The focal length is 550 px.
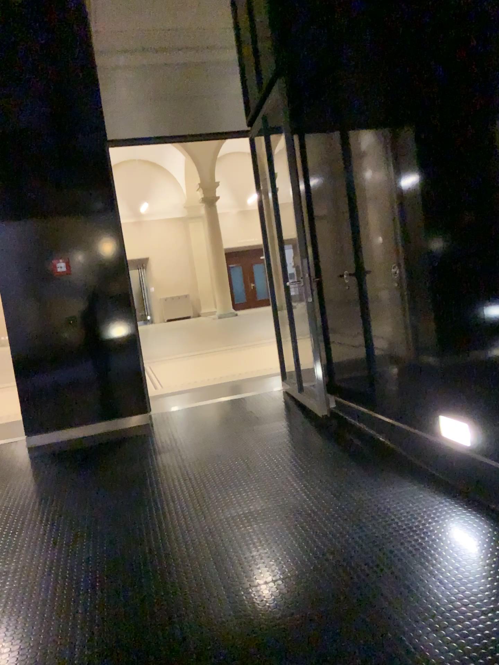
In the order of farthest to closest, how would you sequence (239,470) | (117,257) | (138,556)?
(117,257), (239,470), (138,556)

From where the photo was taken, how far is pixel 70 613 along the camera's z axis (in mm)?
2289

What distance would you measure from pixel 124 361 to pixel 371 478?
252cm

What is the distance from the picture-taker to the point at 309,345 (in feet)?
15.1

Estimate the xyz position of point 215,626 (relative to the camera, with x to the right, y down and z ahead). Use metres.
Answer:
(-0.12, 1.13, 2.08)

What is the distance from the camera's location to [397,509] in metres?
2.84

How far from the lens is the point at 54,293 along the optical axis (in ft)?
15.2

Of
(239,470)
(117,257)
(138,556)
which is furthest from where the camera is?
(117,257)

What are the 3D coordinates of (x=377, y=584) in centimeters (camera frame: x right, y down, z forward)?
(52, 105, 223)

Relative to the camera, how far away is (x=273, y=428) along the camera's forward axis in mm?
4344

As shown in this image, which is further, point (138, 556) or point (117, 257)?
point (117, 257)

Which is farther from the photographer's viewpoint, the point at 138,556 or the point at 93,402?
the point at 93,402

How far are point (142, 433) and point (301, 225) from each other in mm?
2044

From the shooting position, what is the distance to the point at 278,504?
302 centimetres

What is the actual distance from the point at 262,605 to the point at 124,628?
0.54 m

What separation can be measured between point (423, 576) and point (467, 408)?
37.7 inches

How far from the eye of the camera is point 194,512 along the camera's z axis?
3053mm

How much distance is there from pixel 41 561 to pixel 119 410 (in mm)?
2105

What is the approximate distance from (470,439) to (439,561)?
2.43 ft

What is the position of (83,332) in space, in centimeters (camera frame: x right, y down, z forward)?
(-143, 6, 480)

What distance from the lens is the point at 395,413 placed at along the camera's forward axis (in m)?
3.63

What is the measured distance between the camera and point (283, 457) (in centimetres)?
370
